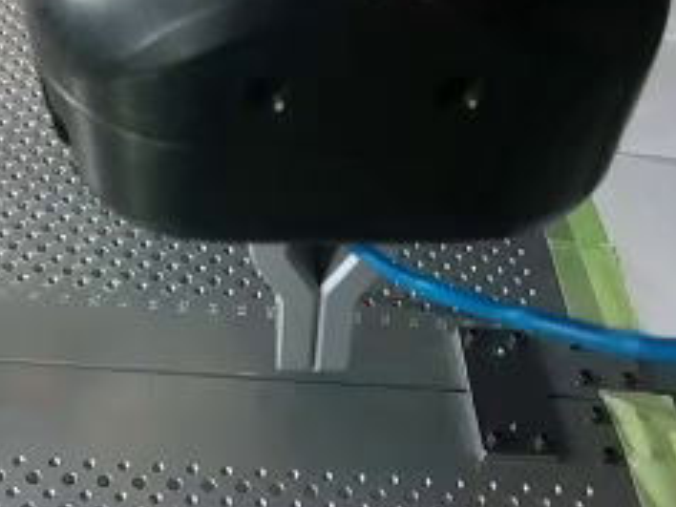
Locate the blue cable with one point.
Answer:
[554, 330]

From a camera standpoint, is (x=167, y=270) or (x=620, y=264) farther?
(x=620, y=264)

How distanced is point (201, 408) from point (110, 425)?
0.057 metres

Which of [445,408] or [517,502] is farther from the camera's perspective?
[445,408]

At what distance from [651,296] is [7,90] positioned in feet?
1.738

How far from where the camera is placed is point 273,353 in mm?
568

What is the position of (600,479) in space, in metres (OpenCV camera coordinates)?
(0.160, 0.140, 0.549)

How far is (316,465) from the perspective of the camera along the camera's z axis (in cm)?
51.6

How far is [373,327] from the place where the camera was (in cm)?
60.1

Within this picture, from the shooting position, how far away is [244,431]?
1.715ft

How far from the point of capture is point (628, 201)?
2.449 feet

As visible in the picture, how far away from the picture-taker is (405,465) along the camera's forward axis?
0.528m

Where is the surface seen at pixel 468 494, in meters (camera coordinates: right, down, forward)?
(0.078, 0.144, 0.523)

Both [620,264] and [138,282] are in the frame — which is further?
[620,264]

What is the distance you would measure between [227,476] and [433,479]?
0.410 ft

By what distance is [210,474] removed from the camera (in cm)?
49.7

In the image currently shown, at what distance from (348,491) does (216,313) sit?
0.152m

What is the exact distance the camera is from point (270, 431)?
52.7 centimetres
